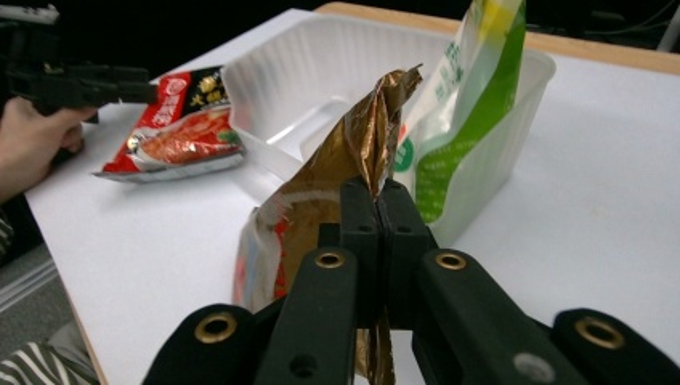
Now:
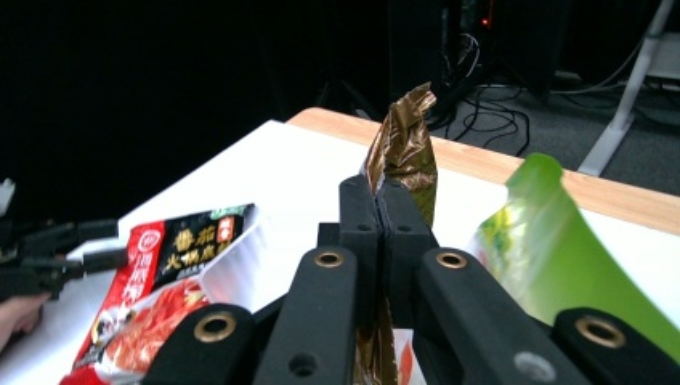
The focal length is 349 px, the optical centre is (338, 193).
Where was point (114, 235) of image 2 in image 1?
[145, 81]
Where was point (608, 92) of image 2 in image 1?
[648, 32]
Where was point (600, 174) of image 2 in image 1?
hidden
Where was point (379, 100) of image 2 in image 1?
hidden
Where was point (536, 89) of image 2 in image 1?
[571, 25]
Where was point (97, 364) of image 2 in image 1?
[132, 155]
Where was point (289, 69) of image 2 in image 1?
out of view
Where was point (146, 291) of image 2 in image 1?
[174, 119]
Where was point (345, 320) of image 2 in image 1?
on the gripper
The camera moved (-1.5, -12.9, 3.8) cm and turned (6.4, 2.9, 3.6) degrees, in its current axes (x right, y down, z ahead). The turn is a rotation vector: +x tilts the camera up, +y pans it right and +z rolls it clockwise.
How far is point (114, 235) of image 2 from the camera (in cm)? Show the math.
Same point in image 1: (145, 81)
Lens distortion: small
With the camera's turn undone = (145, 81) rotated by (-6.4, -2.9, -3.6) degrees = (121, 133)
Disparity in y = 133 - 235 = -102 px
Pixels from centre = 133 - 193 = -60 px
Depth = (focal length × move down - pixels from centre × move ahead) / disparity = (349 × (-12.9) - (-60) × 3.8) / (-102) = (-4502.1 - (-228)) / (-102) = -4274.1 / (-102) = 41.9 cm
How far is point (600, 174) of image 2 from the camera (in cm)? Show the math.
Same point in image 1: hidden, so can't triangulate
Depth ≈ 124.1 cm
